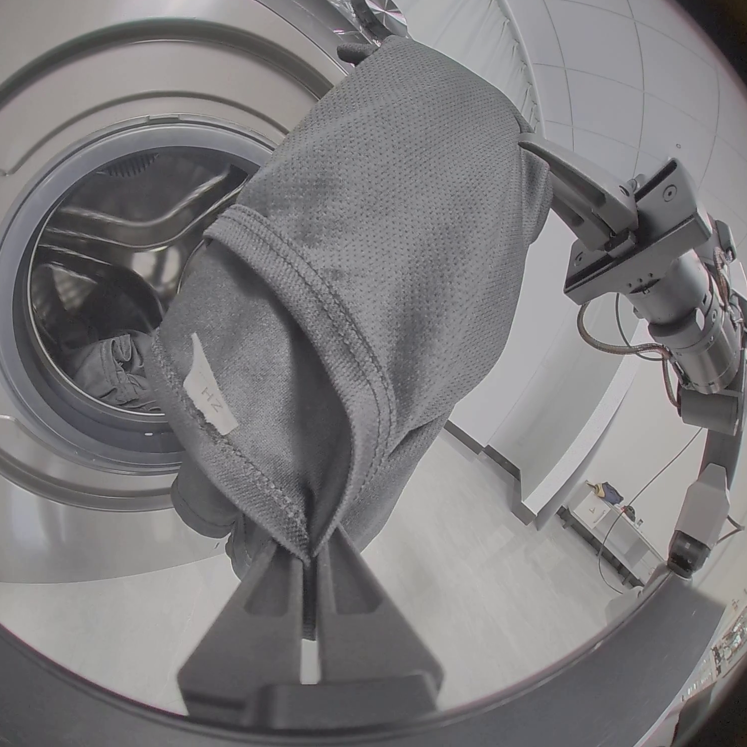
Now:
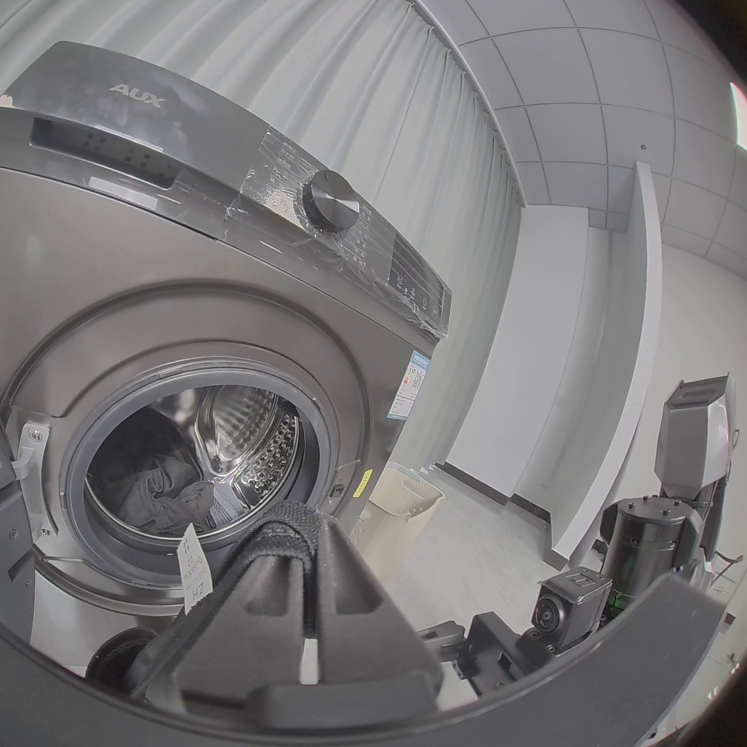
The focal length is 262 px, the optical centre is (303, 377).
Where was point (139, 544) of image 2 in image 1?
[91, 412]
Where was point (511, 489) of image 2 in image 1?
[486, 440]
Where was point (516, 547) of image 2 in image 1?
[487, 494]
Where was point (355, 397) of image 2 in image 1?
hidden
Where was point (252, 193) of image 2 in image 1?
out of view
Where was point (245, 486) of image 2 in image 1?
hidden
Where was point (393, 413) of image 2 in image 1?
hidden
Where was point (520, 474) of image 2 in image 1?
[497, 427]
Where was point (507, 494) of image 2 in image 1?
[481, 443]
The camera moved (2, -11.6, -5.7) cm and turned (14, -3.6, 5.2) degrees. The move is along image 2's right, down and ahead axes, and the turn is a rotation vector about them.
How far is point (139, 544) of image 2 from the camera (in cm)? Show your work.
In image 1: (91, 412)
Lens distortion: too large to triangulate
Depth ≈ 29.0 cm
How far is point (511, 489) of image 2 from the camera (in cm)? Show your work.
In image 1: (486, 440)
Lens distortion: too large to triangulate
Depth ≈ 176.2 cm
